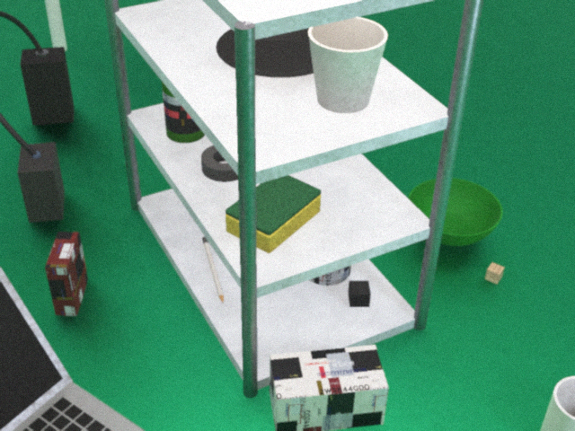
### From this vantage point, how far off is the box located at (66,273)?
1.079 m

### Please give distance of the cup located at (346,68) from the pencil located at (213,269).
0.420 m

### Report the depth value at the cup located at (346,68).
0.867 m

